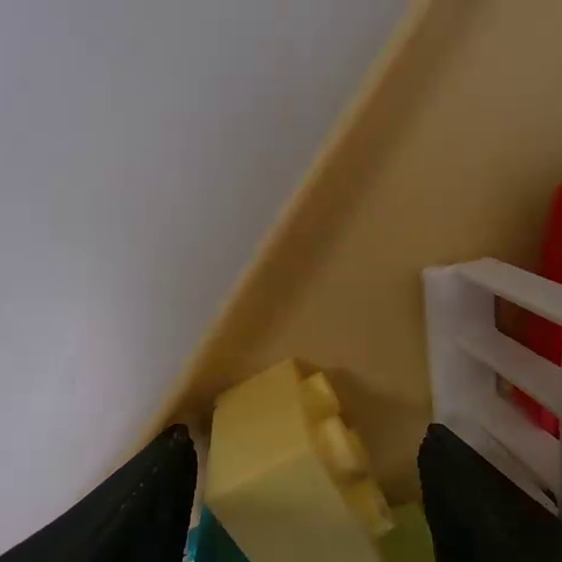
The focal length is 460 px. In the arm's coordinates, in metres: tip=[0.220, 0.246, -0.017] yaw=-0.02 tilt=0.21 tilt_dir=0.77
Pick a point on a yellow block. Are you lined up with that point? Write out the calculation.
Yellow block: at (294, 494)
Where the gripper would land: (304, 451)
Gap right in the picture ≈ -0.005 m
Gap up in the picture ≈ 0.006 m (as if seen from straight overhead; perspective puts the point's pixel below the landing spot)
Picture right, in the arm's axes = (cos(yaw), sin(yaw)) = (cos(-0.02), sin(-0.02)) = (1.000, -0.020)
Picture up, in the arm's axes = (-sin(yaw), cos(yaw)) = (0.020, 1.000)
Move = gap right × picture right + gap up × picture up = -0.005 × (1.000, -0.020) + 0.006 × (0.020, 1.000) = (-0.005, 0.006) m
New position = tip + move = (0.220, 0.246) + (-0.005, 0.006) = (0.215, 0.252) m
Length of the move = √((-0.005)² + 0.006²) = 0.008 m
Lined up (within 0.02 m)? 0.008 < 0.02, so yes
